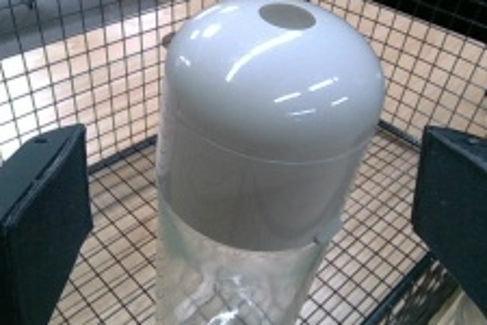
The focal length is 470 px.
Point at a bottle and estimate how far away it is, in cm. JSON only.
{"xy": [275, 83], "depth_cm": 10.5}
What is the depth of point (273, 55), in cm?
10.8
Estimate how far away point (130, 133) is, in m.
0.362
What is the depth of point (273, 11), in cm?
11.9
